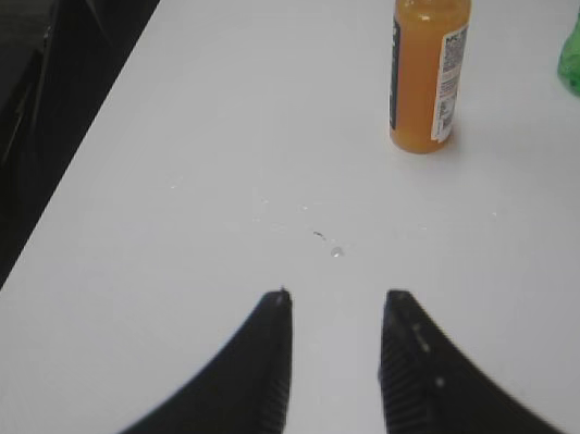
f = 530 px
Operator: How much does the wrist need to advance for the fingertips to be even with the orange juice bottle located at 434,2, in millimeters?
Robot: Roughly 261 millimeters.
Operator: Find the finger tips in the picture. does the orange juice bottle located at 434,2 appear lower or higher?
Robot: In the picture, the orange juice bottle located at 434,2 appears higher than the finger tips.
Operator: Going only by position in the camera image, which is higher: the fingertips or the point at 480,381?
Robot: The fingertips are higher in the camera image.
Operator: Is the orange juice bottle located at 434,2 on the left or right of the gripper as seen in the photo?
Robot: My answer: right.
